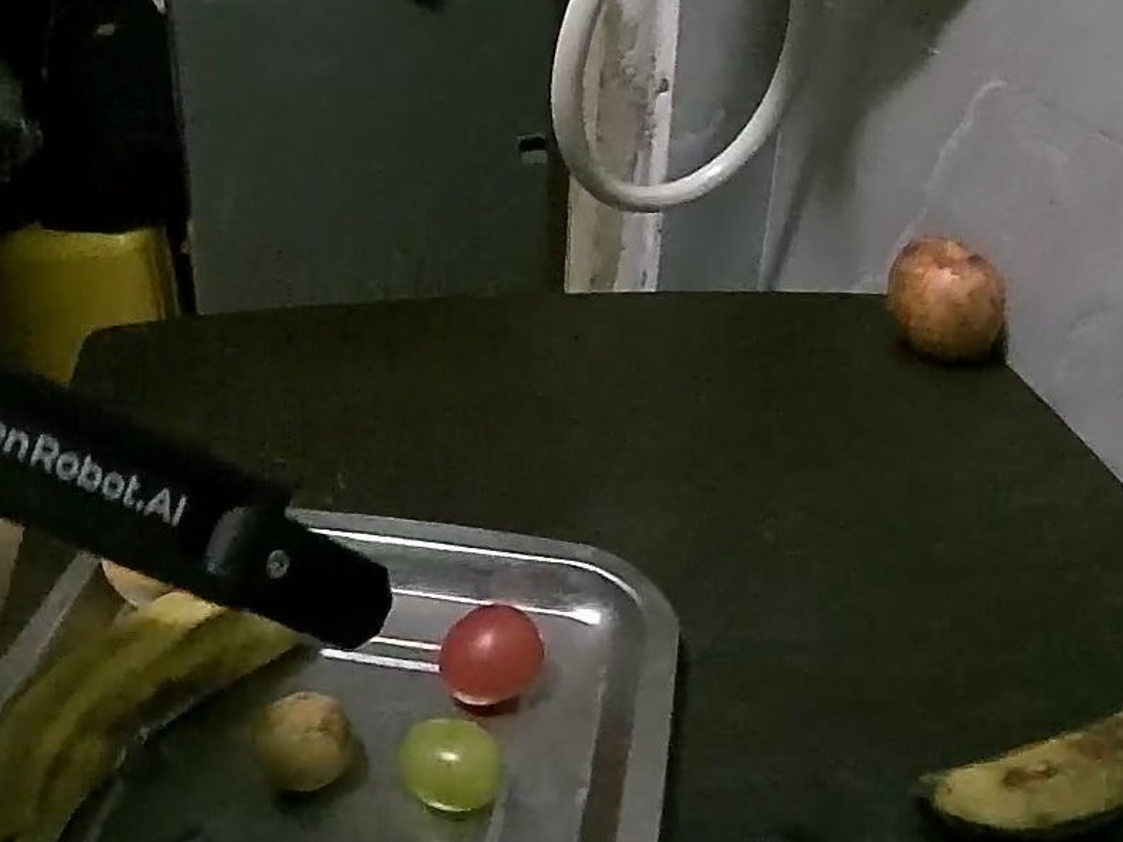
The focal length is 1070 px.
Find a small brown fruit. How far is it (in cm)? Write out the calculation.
Pixel: (304, 741)
Opposite edges: (282, 697), (327, 789)
Span in pixels = sqrt((327 - 282)**2 + (789 - 697)**2) = 102 px
True span ~ 2.8 cm
Depth = focal length * true span / span in pixels = 1070 * 2.8 / 102 = 29.4 cm
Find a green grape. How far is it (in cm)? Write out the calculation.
Pixel: (450, 767)
Opposite edges: (398, 768), (503, 768)
Span in pixels = 503 - 398 = 105 px
True span ~ 2.9 cm
Depth = focal length * true span / span in pixels = 1070 * 2.9 / 105 = 29.6 cm
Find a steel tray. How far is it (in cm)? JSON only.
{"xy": [621, 746], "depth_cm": 30.2}
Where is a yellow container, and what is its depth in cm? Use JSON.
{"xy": [74, 291], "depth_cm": 158.6}
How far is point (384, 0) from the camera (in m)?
0.996
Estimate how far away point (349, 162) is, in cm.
111.2
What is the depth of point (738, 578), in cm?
37.7
